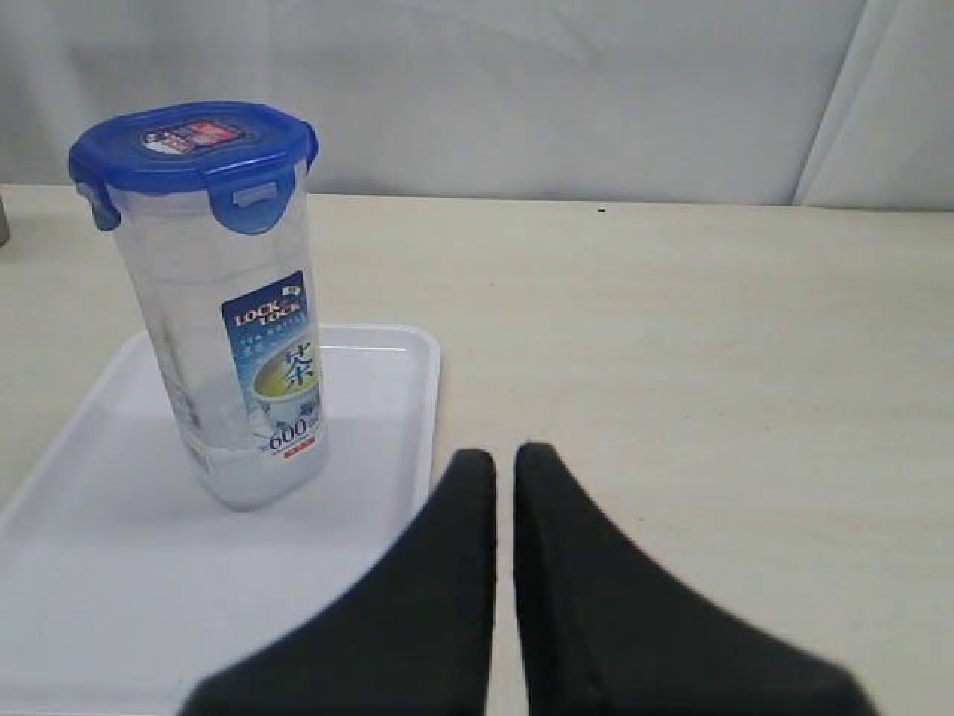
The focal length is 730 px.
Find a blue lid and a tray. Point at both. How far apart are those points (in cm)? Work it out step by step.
Blue lid: pixel (230, 149), depth ≈ 27.3 cm
Tray: pixel (137, 585), depth ≈ 33.6 cm
Gap in the image plane ≈ 19.2 cm
Depth gap = 33.6 - 27.3 = 6.3 cm
Distance = √(gap in the image plane² + depth gap²) = √(19.2² + 6.3²) = 20.2 cm
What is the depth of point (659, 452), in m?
0.42
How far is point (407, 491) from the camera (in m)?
0.39
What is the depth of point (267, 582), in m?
0.34
